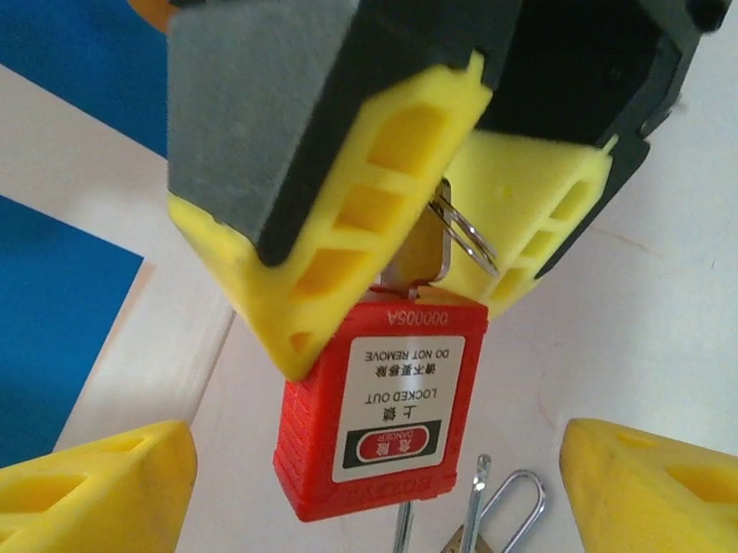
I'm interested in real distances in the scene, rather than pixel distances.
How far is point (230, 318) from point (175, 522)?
532 millimetres

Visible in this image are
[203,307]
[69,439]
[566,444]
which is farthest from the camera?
[203,307]

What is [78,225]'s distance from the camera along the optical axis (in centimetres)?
50.1

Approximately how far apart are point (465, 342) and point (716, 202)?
0.679 ft

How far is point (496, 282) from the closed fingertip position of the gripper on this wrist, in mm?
44

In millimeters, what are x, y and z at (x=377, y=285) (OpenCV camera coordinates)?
(2, 2, 98)

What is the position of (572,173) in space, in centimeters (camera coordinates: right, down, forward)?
(4.0, -2.0, 9.0)

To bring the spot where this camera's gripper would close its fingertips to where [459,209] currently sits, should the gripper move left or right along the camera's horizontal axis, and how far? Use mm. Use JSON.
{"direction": "right", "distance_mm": 20}

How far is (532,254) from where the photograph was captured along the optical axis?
105mm

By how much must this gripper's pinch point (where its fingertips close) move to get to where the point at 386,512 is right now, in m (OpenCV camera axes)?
(0.010, 0.118, 0.198)

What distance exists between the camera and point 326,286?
0.073 meters

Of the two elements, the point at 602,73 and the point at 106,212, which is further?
the point at 106,212

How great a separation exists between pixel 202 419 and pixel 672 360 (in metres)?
0.489

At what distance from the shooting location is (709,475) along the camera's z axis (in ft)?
0.231

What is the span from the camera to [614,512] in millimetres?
75

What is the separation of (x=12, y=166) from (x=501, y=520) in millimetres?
554

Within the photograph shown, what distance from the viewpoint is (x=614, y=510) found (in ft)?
0.247

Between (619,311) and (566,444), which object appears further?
(619,311)

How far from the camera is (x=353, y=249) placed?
0.068 meters

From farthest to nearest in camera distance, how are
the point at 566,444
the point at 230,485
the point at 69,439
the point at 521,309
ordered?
the point at 69,439 → the point at 230,485 → the point at 521,309 → the point at 566,444

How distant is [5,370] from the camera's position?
1.485 feet

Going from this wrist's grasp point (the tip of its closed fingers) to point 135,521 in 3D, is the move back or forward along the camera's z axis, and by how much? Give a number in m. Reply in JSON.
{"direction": "back", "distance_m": 0.020}

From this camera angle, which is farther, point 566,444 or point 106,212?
point 106,212

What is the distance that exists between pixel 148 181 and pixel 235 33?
55.5 centimetres

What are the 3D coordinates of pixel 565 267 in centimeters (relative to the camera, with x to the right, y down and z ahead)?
(11.8, -0.5, 27.2)

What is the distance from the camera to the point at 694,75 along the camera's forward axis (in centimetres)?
26.3

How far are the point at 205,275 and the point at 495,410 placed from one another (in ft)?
1.430
